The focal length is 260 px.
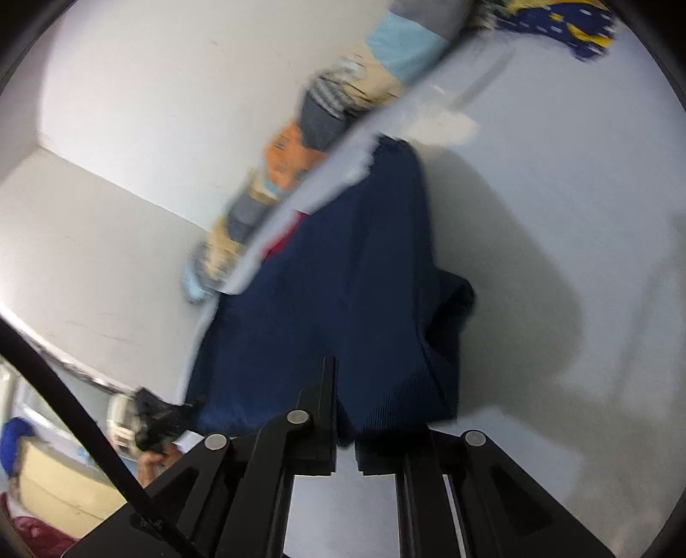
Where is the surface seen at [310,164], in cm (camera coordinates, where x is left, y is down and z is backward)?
(7.3, -31.3, -58.0)

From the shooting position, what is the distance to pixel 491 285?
13.3 cm

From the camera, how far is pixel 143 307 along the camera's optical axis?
1.072m

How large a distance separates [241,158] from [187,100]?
1.437 feet

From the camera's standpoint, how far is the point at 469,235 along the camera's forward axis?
0.160 meters

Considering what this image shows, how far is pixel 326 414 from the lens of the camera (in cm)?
8.2

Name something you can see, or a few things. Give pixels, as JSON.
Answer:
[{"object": "white wall", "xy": [127, 107]}]

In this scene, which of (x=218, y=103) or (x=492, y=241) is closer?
(x=492, y=241)

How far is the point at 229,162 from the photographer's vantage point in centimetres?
113.0

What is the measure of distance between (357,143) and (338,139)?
0.088 metres

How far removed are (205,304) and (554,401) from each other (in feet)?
4.879

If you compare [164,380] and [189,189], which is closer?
[164,380]

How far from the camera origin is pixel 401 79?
1.144 feet

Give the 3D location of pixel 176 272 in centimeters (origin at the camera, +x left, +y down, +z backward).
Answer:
(92.2, -12.1, -127.4)

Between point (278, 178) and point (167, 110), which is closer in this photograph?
point (278, 178)

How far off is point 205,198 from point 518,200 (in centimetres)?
156.6

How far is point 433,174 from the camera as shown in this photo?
21.7 centimetres

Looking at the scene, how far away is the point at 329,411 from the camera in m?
0.083
